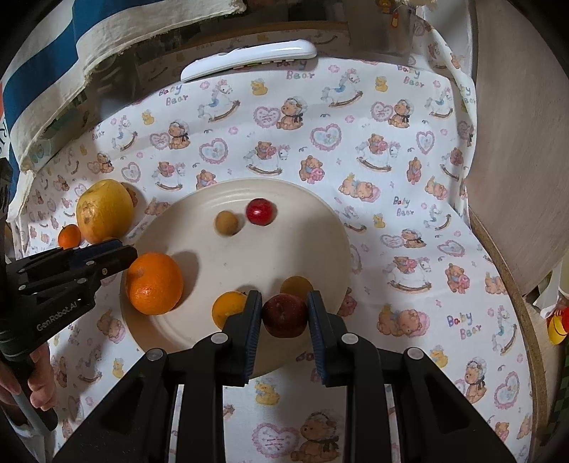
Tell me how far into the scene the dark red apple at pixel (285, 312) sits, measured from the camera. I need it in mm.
104mm

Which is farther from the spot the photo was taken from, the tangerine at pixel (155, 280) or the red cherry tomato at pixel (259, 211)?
The red cherry tomato

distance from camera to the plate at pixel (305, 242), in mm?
184mm

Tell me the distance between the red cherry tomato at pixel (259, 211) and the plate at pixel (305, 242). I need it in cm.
5.0cm

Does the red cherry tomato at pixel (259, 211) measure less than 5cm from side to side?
Yes

